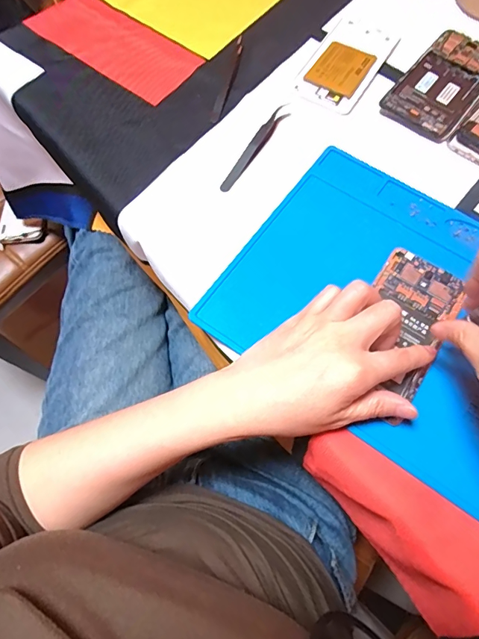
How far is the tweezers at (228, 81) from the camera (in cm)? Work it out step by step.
Edge pixels: (243, 37), (212, 123)
Real size across the view ≈ 9.9 cm
Apparent size = √((243 - 212)² + (123 - 37)²) = 91 px
Focal length ≈ 420 px
Depth = focal length · real size / apparent size = 420 · 9.9 / 91 = 45.7 cm
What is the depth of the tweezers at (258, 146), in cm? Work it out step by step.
Edge pixels: (288, 105), (220, 189)
Real size across the view ≈ 10.7 cm
Apparent size = √((288 - 220)² + (189 - 105)²) = 108 px
Depth = focal length · real size / apparent size = 420 · 10.7 / 108 = 41.6 cm
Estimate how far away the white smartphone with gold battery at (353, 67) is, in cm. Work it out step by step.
Edge pixels: (372, 23), (316, 104)
Real size across the view ≈ 10.6 cm
Apparent size = √((372 - 316)² + (104 - 23)²) = 98 px
Depth = focal length · real size / apparent size = 420 · 10.6 / 98 = 45.4 cm
